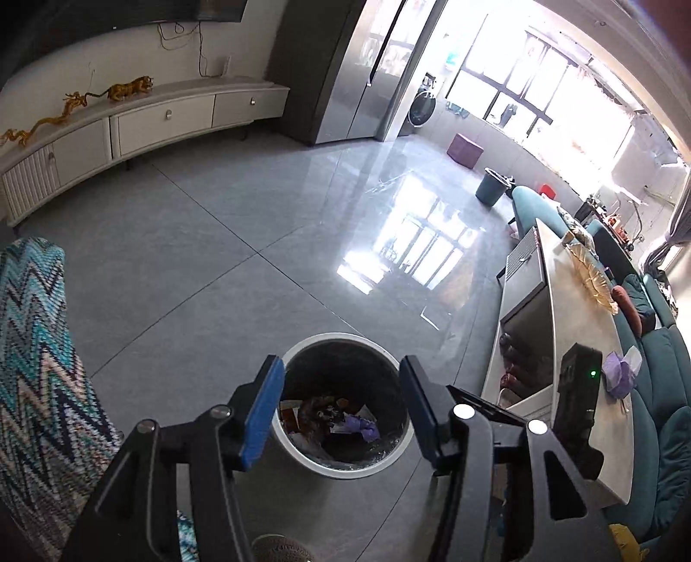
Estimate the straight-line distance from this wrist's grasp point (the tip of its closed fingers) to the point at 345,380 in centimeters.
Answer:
42.7

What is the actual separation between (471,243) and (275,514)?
64.69 inches

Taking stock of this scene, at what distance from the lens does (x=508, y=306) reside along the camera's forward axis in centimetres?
87.2

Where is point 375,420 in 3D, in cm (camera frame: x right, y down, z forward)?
(6.8, 26.1, 48.7)

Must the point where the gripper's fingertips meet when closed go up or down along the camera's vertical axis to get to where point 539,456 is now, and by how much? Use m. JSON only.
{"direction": "down", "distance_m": 0.020}

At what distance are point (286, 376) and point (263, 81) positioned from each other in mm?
1826

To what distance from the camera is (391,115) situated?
81.07 inches

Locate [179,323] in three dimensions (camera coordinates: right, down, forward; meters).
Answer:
(-0.459, 0.090, 0.643)

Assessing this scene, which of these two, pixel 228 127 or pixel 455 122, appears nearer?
pixel 228 127

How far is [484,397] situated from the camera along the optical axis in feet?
2.064

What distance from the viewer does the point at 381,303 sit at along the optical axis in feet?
3.054

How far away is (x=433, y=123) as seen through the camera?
305.0 centimetres

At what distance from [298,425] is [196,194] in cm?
104.7

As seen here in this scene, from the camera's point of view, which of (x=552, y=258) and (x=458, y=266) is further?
(x=458, y=266)

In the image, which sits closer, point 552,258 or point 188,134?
point 552,258

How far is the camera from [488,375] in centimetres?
68.5

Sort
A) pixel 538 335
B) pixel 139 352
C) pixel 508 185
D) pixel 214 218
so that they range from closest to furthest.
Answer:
1. pixel 139 352
2. pixel 538 335
3. pixel 214 218
4. pixel 508 185

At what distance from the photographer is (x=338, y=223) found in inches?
45.43

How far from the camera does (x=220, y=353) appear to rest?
638 mm

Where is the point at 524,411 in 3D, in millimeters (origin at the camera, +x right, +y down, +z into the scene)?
(403, 265, 438)

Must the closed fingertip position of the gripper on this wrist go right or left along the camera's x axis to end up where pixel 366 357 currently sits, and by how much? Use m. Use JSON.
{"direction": "right", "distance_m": 0.046}

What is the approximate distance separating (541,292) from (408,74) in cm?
221.2

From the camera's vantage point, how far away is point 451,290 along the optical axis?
1116 mm

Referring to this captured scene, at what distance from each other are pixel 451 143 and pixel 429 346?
3209 mm

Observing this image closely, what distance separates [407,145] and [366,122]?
35.07 inches

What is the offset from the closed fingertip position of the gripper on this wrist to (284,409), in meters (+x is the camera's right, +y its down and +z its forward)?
(-0.111, 0.197, 0.344)

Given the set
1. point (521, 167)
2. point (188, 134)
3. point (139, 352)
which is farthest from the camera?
point (521, 167)
